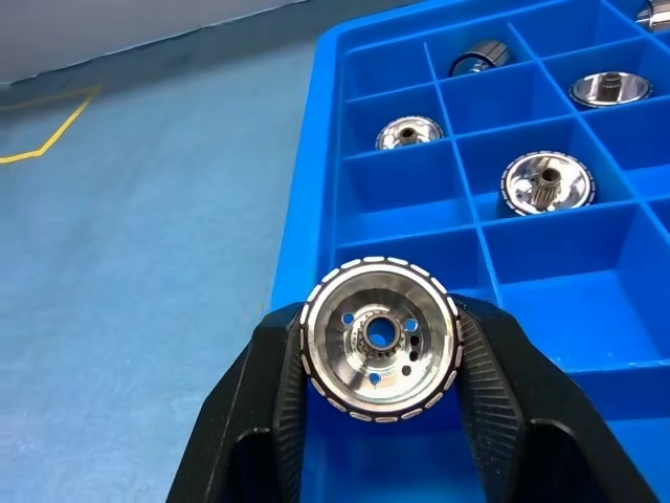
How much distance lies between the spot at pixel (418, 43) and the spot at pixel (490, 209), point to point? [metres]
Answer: 0.110
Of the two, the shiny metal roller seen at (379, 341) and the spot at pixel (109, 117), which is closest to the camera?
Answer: shiny metal roller seen at (379, 341)
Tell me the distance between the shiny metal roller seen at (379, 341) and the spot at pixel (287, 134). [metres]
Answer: 0.249
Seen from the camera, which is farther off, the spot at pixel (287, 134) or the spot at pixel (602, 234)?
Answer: spot at pixel (287, 134)
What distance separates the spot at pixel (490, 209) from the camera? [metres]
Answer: 0.184
